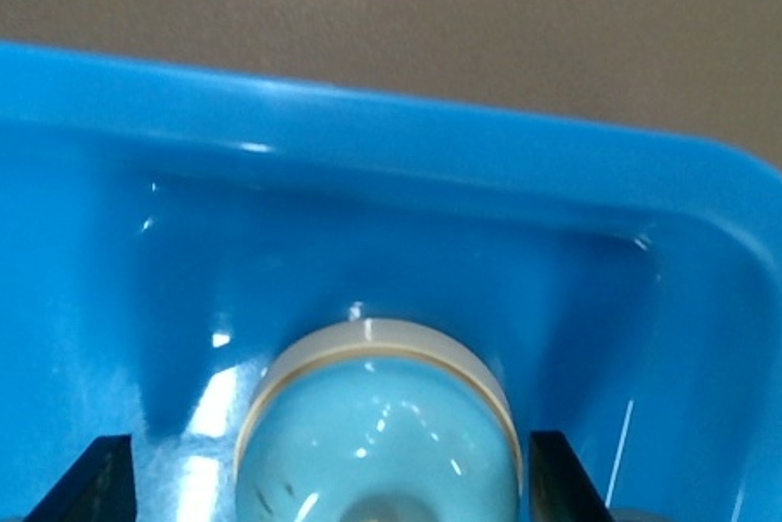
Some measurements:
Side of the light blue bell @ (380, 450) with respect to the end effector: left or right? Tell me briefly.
Relative to my fingers, the light blue bell @ (380, 450) is on my right.

